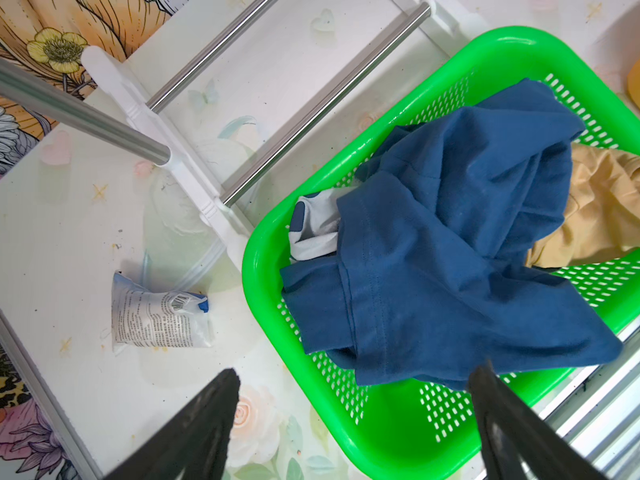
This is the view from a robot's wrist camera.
With the gripper as reference, the navy cloth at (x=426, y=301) sits to the right.
